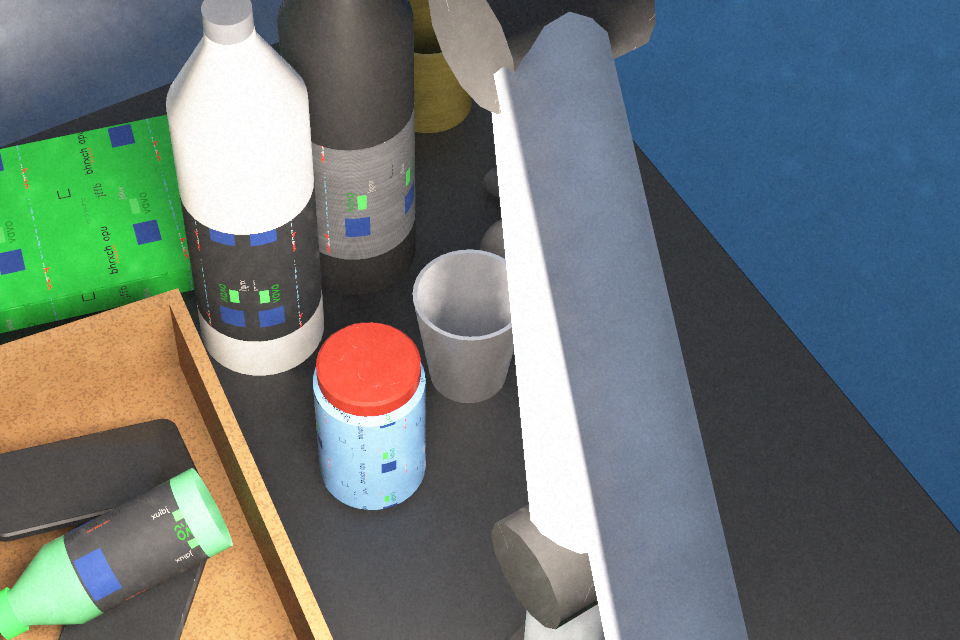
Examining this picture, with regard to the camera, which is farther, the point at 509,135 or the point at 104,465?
the point at 104,465

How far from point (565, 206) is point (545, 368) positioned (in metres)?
0.199

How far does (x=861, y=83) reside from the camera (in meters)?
2.534

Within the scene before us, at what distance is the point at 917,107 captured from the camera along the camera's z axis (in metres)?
2.509

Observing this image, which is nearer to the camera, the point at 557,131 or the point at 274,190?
the point at 557,131

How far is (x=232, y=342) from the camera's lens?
133.0cm

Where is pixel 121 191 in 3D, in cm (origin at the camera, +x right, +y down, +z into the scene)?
(-26.5, -9.5, 142.4)

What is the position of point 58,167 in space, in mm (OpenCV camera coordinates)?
(-314, -114, 1437)

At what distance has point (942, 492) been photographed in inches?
84.69

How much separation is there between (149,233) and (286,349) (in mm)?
147

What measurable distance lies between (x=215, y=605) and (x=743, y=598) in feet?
1.124

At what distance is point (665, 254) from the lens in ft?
4.694

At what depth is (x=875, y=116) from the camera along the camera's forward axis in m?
2.498

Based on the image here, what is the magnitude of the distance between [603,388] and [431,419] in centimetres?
63.3

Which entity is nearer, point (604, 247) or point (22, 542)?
point (604, 247)

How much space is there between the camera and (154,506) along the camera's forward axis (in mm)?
1192

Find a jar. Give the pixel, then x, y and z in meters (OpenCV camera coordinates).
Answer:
(370, 415), at (-0.068, 0.060, 1.201)

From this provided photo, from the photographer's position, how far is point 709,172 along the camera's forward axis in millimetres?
2433
